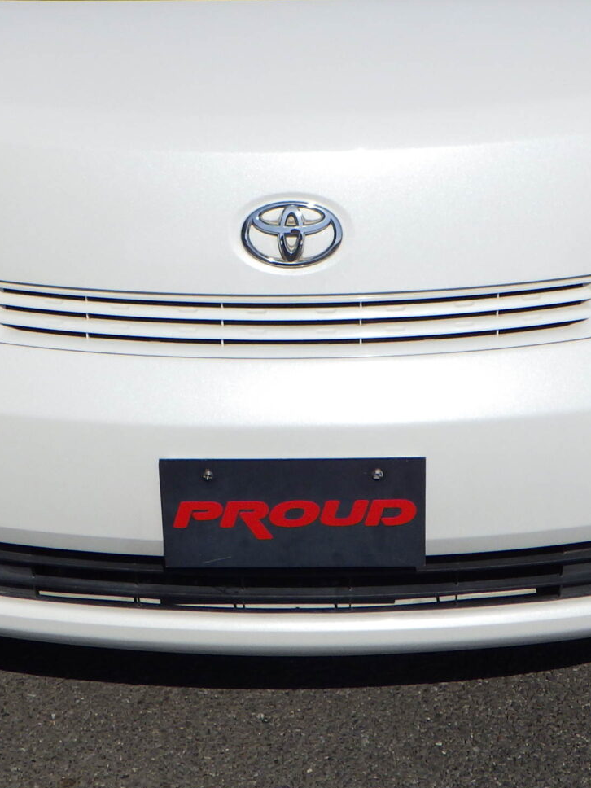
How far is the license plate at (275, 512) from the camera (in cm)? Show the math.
Edge pixels: (162, 512), (424, 512)
True span ≈ 33.0 cm
Apparent span = 424 - 162 = 262 px
Focal length ≈ 1350 px
Depth = focal length * true span / apparent span = 1350 * 33.0 / 262 = 170.0 cm
